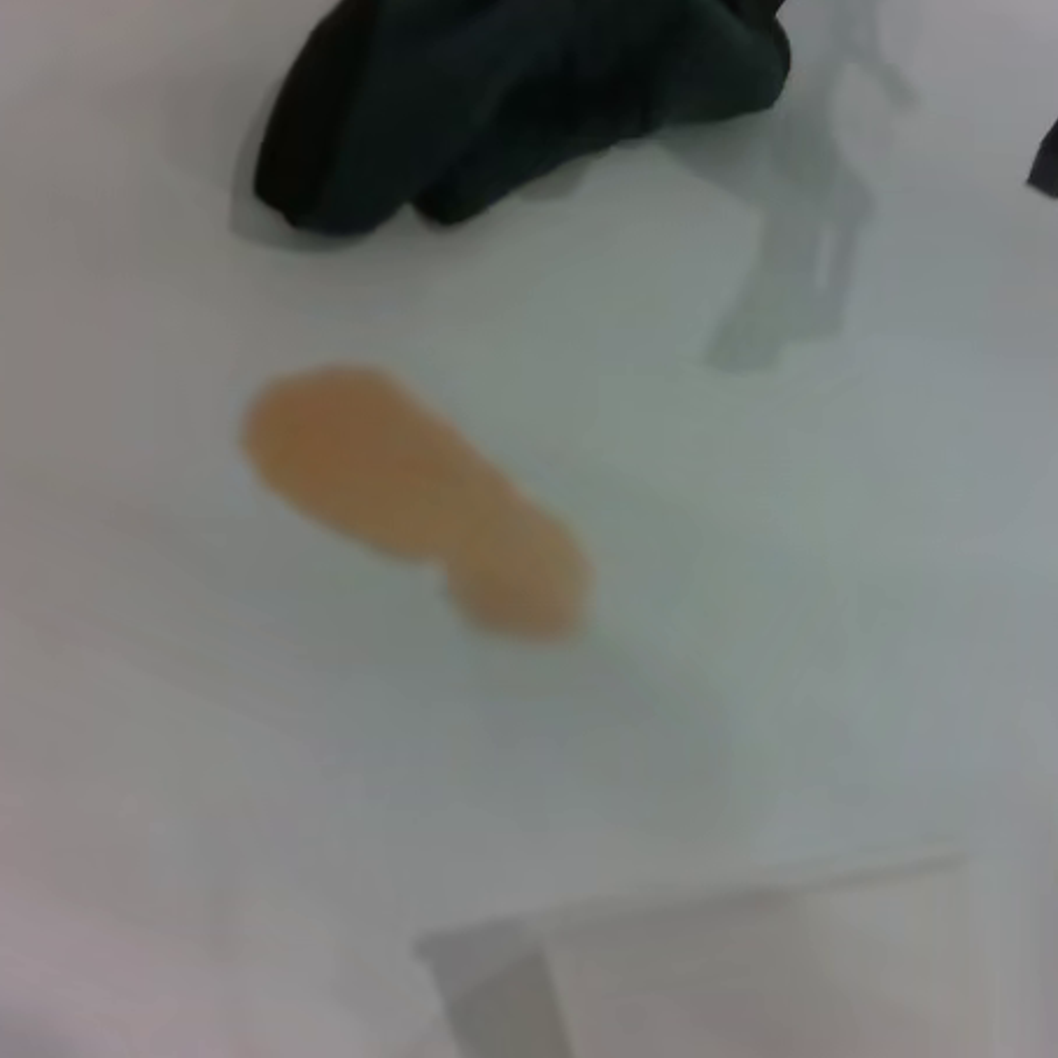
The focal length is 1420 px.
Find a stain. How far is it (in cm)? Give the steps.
Position in the image: (413, 502)
Edges: (262, 391), (588, 600)
Span in pixels = sqrt((588 - 262)^2 + (600 - 391)^2) = 387 px
Real span ≈ 7.7 cm
Depth = focal length * real span / span in pixels = 1420 * 7.7 / 387 = 28.3 cm
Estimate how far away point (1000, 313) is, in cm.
36.3
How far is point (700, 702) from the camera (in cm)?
28.7
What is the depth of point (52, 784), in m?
0.239
